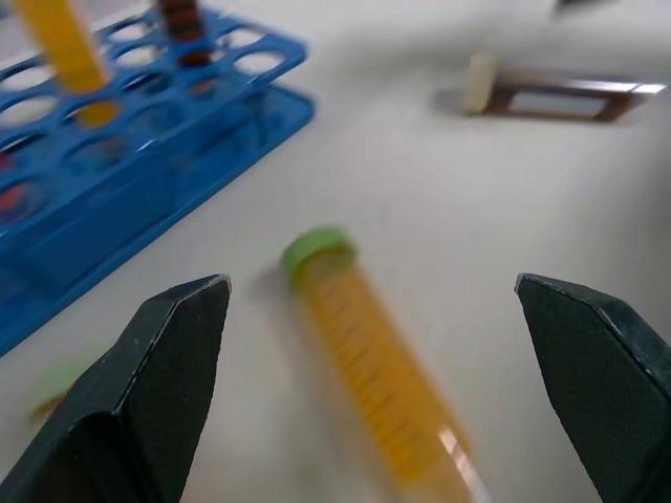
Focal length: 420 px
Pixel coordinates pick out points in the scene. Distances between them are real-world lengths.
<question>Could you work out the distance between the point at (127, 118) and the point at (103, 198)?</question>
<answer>About 5 cm apart.</answer>
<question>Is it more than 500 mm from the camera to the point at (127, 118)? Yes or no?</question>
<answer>no</answer>
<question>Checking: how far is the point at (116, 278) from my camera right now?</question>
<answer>Maybe 20 cm.</answer>
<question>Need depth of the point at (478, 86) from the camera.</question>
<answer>Roughly 27 cm.</answer>
